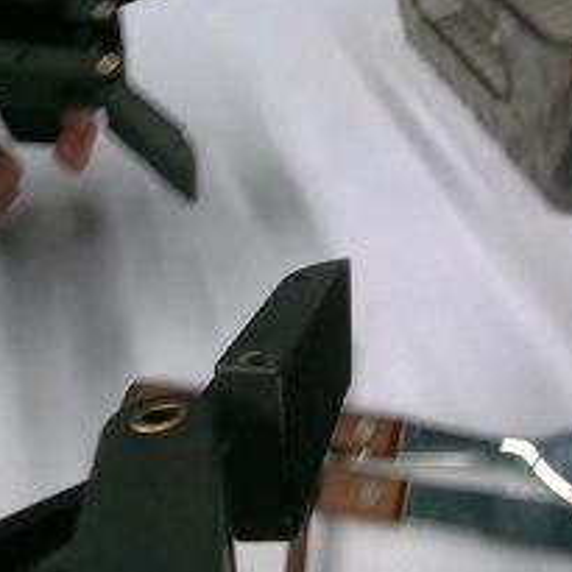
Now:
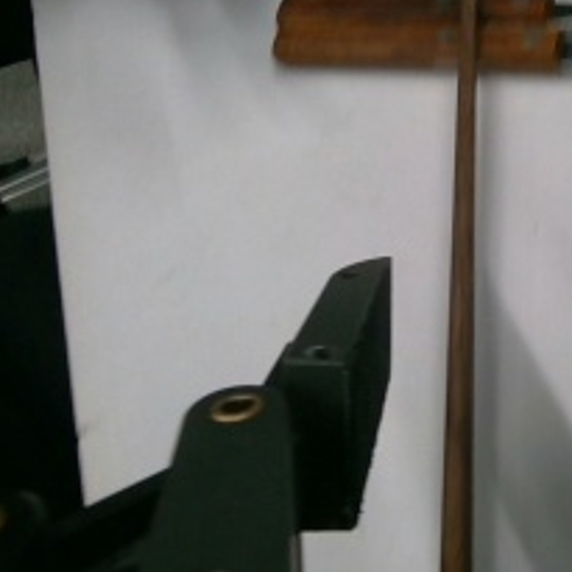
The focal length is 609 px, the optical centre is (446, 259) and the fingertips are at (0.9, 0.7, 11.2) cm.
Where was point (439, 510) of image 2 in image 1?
out of view
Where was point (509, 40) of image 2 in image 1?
[349, 485]
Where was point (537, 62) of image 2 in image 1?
[377, 515]
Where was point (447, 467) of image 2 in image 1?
out of view
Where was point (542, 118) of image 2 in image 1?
out of view
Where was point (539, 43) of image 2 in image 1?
[381, 491]
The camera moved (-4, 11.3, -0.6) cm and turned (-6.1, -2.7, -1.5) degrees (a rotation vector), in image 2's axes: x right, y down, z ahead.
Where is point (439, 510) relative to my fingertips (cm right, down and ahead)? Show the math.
Same point in image 1: out of view, so can't triangulate
Depth by eye ≈ 13.0 cm
Right of the camera = (x - centre x) × depth / focal length = (439 - 446) × 13.0 / 609 = -0.1 cm
Down from the camera = (y - centre y) × depth / focal length = (510 - 259) × 13.0 / 609 = 5.4 cm
From the fingertips = (right, down, depth) - fingertips = (-0.1, 5.4, 13.0) - (0.9, 0.7, 11.2) = (-1.0, 4.7, 1.8) cm
Between the fingers? no
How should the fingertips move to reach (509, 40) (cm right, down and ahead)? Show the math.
Same point in image 1: (349, 485)
Lens distortion: small
Without the rotation = (349, 485) rotated by (6.1, 2.7, 1.5) degrees = (376, 410)
Disparity in y = 410 - 40 = 370 px
Pixels from centre = 410 - 259 = 151 px
Depth = (focal length × move down - pixels from centre × move ahead) / disparity = (609 × 11.3 - 151 × (-0.6)) / 370 = (6881.7 - (-90.6)) / 370 = 6972.3 / 370 = 18.8 cm
Right of the camera = (x - centre x) × depth / focal length = (509 - 446) × 18.8 / 609 = 1.9 cm
Down from the camera = (y - centre y) × depth / focal length = (40 - 259) × 18.8 / 609 = -6.8 cm
From the fingertips = (right, down, depth) - fingertips = (1.9, -6.8, 18.8) - (0.9, 0.7, 11.2) = (1.0, -7.5, 7.6) cm
Between the fingers? no
